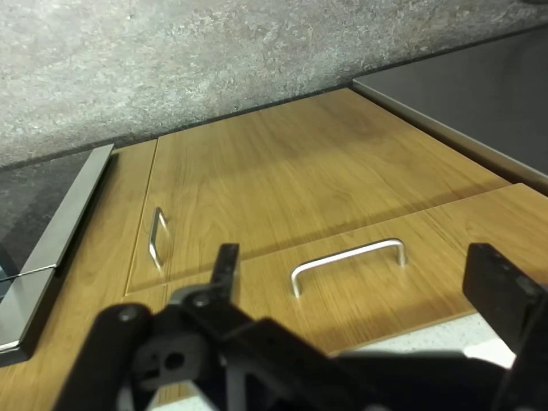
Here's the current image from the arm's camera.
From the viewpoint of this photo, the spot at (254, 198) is 0.592 meters away.
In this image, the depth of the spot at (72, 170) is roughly 0.817 meters.
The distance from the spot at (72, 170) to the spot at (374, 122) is 0.583 meters.
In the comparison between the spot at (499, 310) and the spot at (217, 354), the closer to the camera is the spot at (217, 354).
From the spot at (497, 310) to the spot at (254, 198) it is 0.468 meters.
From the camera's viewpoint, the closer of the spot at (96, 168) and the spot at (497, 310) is the spot at (497, 310).
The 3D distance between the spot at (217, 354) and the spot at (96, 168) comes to 0.777 meters.
